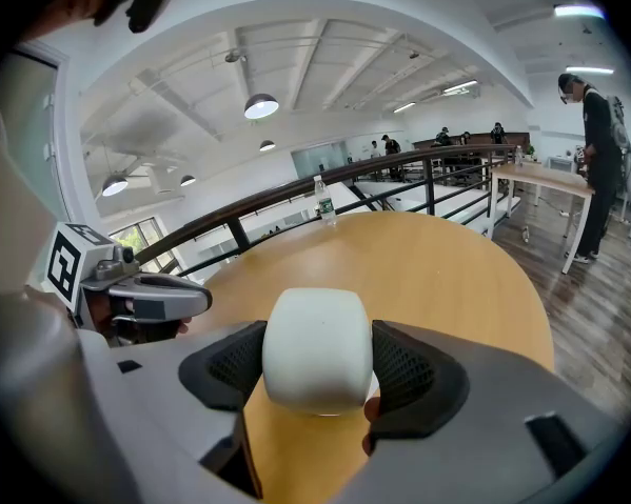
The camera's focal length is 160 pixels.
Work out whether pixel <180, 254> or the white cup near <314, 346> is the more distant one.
Pixel <180, 254> is further.
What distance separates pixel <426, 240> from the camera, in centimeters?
The camera is 40.2 centimeters from pixel <426, 240>.
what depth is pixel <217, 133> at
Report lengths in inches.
Estimated at 153.3 inches.
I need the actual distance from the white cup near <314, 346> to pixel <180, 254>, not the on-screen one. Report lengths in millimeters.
Roughly 6060 millimeters in a straight line.
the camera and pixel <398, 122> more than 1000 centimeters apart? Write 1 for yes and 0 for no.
0
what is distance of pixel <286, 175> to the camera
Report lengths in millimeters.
Roughly 5496 millimeters.
